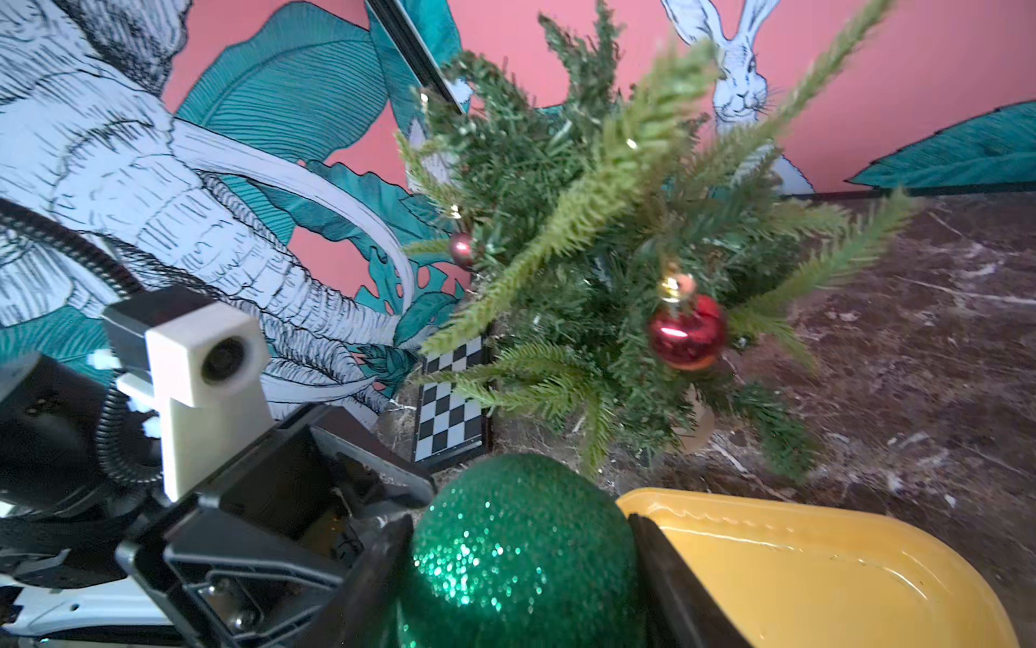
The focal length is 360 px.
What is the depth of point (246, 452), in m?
0.172
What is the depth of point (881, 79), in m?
0.388
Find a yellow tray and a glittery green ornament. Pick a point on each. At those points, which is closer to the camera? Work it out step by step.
Yellow tray: at (818, 576), depth ≈ 28.7 cm
Glittery green ornament: at (523, 552), depth ≈ 6.6 cm
Compare the depths: 6.6 < 28.7
Answer: glittery green ornament
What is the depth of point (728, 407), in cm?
29.2
